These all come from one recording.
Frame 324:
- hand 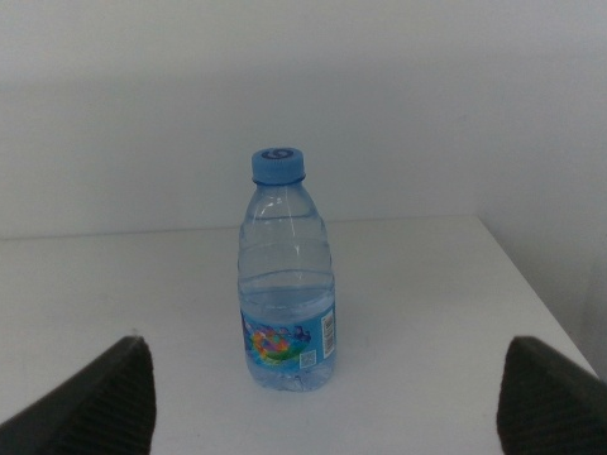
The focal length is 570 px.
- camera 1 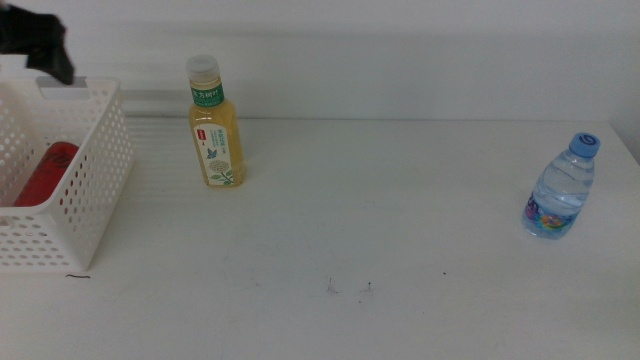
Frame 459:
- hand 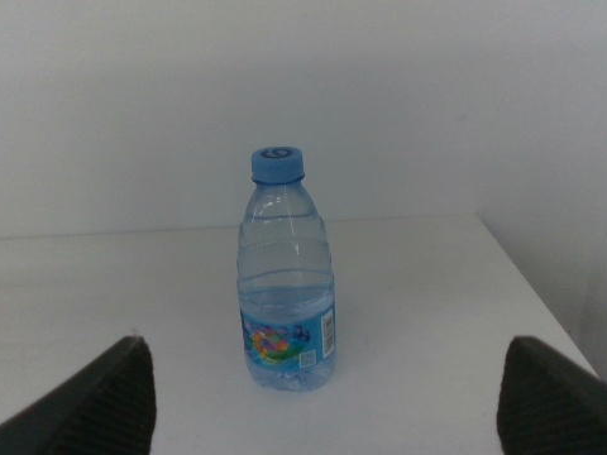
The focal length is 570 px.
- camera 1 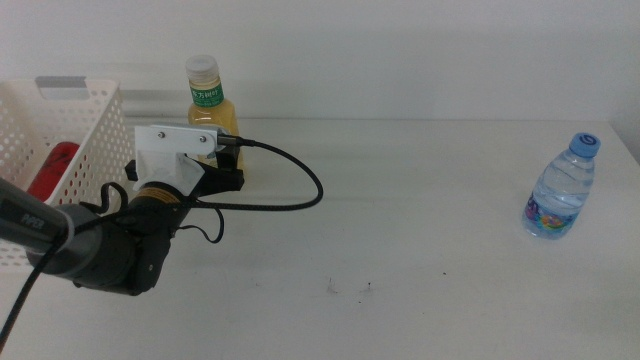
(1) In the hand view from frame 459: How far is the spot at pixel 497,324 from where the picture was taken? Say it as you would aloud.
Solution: Forty-seven centimetres
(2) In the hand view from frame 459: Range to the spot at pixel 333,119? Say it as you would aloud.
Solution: Sixty-two centimetres
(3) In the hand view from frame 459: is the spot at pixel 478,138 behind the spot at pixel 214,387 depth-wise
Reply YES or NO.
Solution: YES
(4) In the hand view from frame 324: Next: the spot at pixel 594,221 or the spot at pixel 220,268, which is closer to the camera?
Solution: The spot at pixel 220,268
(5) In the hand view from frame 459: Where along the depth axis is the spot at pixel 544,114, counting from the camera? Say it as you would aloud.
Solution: Sixty-two centimetres
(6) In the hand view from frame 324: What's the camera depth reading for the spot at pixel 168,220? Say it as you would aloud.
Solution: Sixty-seven centimetres
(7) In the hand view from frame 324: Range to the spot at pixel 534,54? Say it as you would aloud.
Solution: Fifty-nine centimetres
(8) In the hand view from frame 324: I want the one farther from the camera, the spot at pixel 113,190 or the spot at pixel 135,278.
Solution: The spot at pixel 113,190
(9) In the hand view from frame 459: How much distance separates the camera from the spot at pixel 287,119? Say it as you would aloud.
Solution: Sixty-two centimetres
